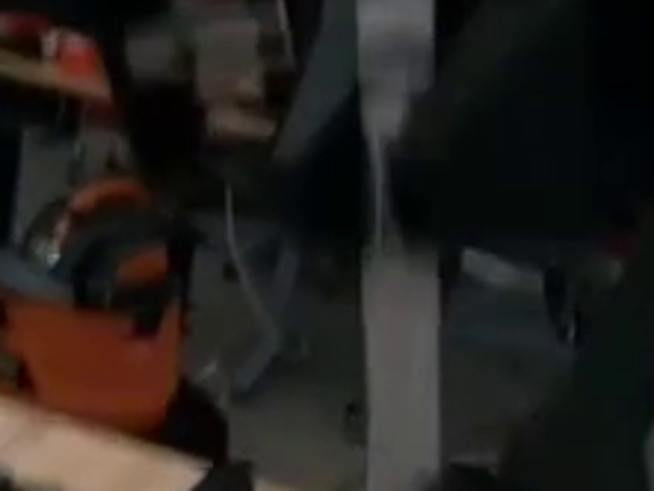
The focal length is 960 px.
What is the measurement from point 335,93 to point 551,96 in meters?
0.026

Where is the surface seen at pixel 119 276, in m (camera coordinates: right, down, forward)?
(-0.471, 0.071, 2.155)

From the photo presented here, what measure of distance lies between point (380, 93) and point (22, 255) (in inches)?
89.55

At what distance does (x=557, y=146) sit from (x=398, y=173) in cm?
2.8

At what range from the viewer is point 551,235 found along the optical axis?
121mm

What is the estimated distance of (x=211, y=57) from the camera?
202 millimetres

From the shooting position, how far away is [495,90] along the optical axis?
10.9 centimetres

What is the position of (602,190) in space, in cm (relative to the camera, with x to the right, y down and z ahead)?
(3.6, -0.7, 13.1)

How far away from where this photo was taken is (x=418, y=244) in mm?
105

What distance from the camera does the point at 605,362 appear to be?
1.557 ft

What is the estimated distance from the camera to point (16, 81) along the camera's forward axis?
9.799 feet

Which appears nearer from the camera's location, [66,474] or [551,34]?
[551,34]

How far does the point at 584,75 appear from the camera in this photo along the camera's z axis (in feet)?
0.408

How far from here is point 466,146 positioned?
105 millimetres

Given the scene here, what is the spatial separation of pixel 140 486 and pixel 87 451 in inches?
2.26

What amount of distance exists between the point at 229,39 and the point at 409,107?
92 mm

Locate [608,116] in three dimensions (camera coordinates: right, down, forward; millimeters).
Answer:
(37, -17, 131)

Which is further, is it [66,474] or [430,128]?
[66,474]

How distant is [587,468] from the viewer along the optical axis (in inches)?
17.54

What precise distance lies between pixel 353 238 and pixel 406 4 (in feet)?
0.122
